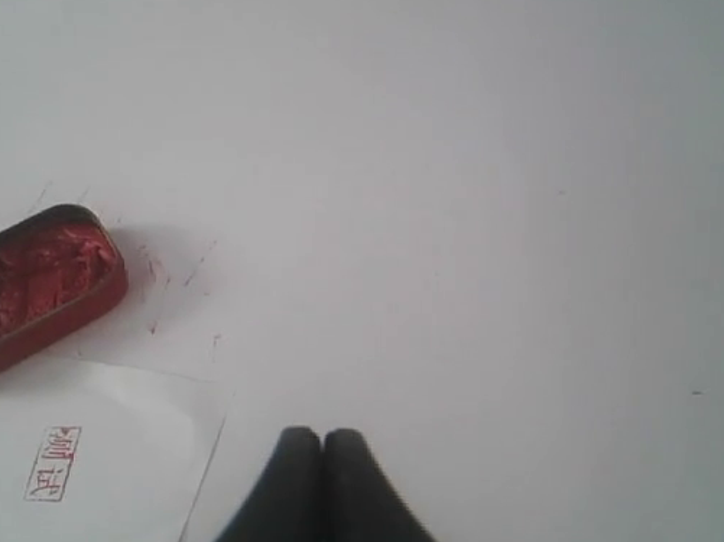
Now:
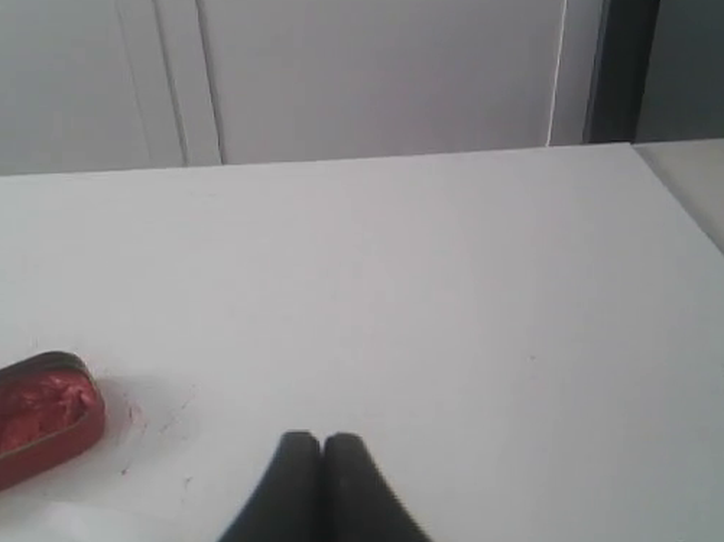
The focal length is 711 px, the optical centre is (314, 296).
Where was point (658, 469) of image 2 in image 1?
[686, 315]
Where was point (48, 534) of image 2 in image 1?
[88, 395]
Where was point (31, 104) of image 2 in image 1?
out of view
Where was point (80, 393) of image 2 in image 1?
[97, 249]
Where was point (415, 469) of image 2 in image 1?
[441, 322]
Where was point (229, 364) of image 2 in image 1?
[246, 210]
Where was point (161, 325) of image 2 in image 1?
[170, 165]
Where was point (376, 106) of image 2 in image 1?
out of view
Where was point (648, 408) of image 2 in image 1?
[682, 248]
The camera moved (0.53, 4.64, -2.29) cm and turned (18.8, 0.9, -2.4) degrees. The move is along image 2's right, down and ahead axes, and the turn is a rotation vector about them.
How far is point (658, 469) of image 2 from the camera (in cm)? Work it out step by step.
In image 1: (686, 315)
Lens distortion: small
Corrected for the turn = (686, 315) rotated by (-18.8, -0.9, 2.4) degrees = (691, 575)
Parallax in y = 575 − 469 = 106 px
Pixels from centre = 575 − 296 = 279 px
Depth = (focal length × move down − pixels from centre × move ahead) ÷ parallax = (711 × 4.64 − 279 × (-2.29)) ÷ 106 = (3299.04 − (-638.91)) ÷ 106 = 3937.95 ÷ 106 = 37.2 cm
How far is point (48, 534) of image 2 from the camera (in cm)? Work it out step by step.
In image 1: (88, 395)
Lens distortion: small
Corrected for the turn = (88, 395) rotated by (-18.8, -0.9, 2.4) degrees = (41, 644)
Parallax in y = 644 − 534 = 110 px
Pixels from centre = 644 − 296 = 348 px
Depth = (focal length × move down − pixels from centre × move ahead) ÷ parallax = (711 × 4.64 − 348 × (-2.29)) ÷ 110 = (3299.04 − (-796.92)) ÷ 110 = 4095.96 ÷ 110 = 37.2 cm
